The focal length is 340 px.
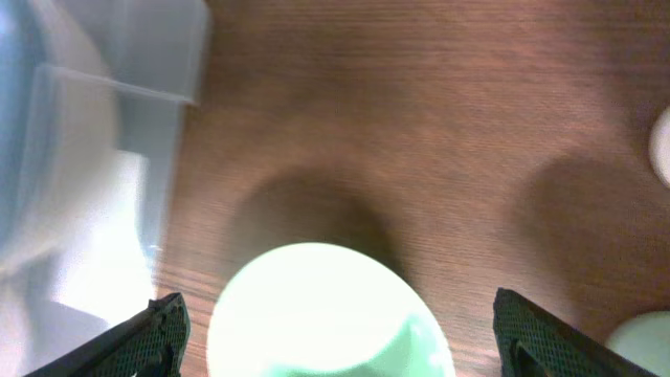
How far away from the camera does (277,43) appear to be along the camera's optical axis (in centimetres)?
21.9

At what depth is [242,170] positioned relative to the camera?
0.22 meters

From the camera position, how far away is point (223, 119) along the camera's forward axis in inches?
8.99

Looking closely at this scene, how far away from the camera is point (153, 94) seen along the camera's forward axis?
23.9 centimetres

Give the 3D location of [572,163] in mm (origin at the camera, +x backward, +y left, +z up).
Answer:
(-176, -126, 12)

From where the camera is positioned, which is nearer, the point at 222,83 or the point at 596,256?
the point at 596,256

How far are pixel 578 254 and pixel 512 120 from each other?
78mm

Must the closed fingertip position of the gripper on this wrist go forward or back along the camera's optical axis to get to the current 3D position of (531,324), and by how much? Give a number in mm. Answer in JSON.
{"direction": "back", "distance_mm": 22}

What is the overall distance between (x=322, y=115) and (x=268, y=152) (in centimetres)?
4.3

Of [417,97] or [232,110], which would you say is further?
[232,110]

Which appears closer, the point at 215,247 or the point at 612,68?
the point at 612,68

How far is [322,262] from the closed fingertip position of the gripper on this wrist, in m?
0.11

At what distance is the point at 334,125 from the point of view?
0.685ft

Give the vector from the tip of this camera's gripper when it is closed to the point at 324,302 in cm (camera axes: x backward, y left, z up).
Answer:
(-11.2, 0.5, -3.5)

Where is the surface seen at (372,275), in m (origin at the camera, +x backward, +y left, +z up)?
(-0.198, -0.023, -0.052)

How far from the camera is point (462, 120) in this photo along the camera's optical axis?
0.624 feet

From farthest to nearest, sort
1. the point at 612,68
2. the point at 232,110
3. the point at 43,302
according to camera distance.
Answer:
the point at 43,302 > the point at 232,110 > the point at 612,68

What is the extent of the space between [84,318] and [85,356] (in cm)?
24.8

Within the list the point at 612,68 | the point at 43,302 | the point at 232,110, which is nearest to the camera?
the point at 612,68

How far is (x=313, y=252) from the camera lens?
202mm

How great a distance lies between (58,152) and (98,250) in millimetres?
107

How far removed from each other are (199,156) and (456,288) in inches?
7.25

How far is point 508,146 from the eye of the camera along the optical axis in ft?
0.60

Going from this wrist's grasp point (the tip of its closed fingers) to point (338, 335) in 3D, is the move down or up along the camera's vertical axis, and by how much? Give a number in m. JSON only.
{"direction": "down", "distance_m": 0.055}

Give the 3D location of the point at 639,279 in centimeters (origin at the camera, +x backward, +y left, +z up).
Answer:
(-16.8, -15.3, -4.6)

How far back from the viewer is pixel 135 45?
242mm

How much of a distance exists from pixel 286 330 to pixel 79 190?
15.3 centimetres
